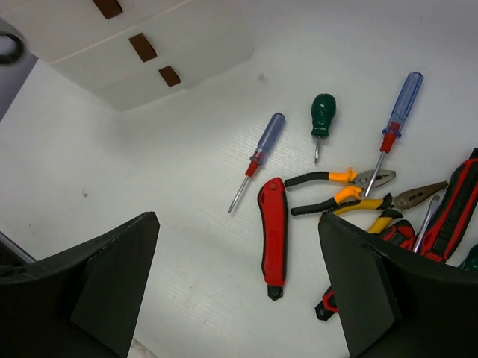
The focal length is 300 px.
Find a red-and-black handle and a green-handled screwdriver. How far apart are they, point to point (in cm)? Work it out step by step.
Red-and-black handle: pixel (271, 199), depth ≈ 39.6 cm
Green-handled screwdriver: pixel (324, 106), depth ≈ 39.5 cm
Difference across the image ≈ 14.4 cm
Depth difference = 39.6 − 39.5 = 0.1 cm
Distance = √(difference across the image² + depth difference²) = √(14.4² + 0.1²) = 14.4 cm
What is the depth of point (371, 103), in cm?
40.9
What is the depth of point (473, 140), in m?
0.365
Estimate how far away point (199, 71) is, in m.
0.466
